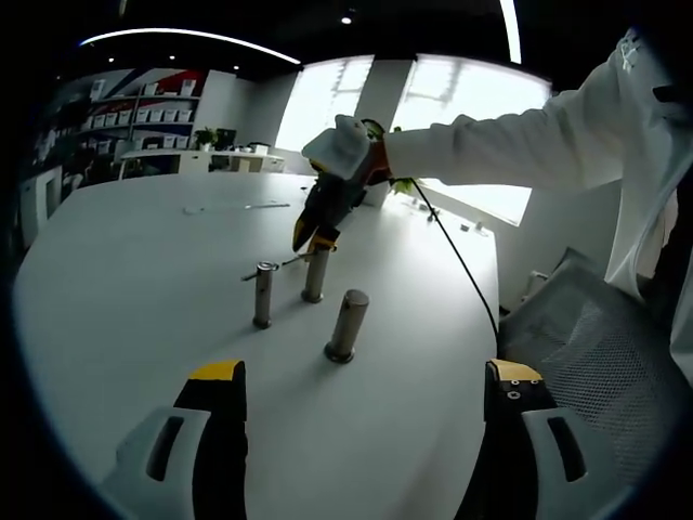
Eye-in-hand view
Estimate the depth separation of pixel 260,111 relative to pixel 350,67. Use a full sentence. The distance from the camera to pixel 260,111 minus the distance to pixel 350,67 comes out to 1.30 meters.
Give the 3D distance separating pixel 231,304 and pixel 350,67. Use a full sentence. The straight-line distance between pixel 231,304 and pixel 350,67 is 3.98 meters.
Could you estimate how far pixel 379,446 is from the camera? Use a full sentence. The estimated depth of pixel 379,446 from the camera is 0.12 meters.
